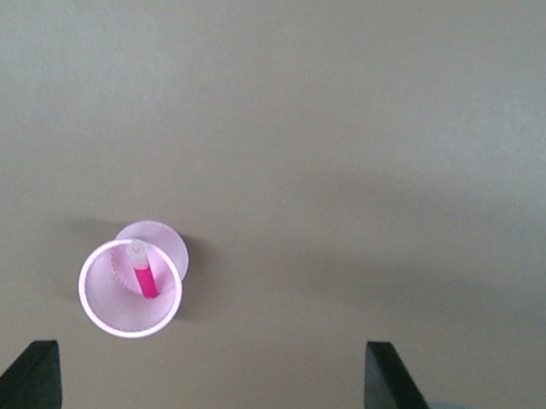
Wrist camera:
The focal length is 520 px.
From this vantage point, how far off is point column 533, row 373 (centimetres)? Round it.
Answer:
About 59 centimetres from the camera.
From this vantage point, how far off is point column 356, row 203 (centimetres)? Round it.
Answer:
About 55 centimetres from the camera.
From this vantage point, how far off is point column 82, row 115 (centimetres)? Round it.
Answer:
About 52 centimetres from the camera.
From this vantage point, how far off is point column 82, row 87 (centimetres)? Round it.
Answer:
About 52 centimetres from the camera.
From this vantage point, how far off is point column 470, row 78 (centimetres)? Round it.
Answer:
About 53 centimetres from the camera.
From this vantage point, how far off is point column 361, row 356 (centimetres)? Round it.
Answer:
About 58 centimetres from the camera.
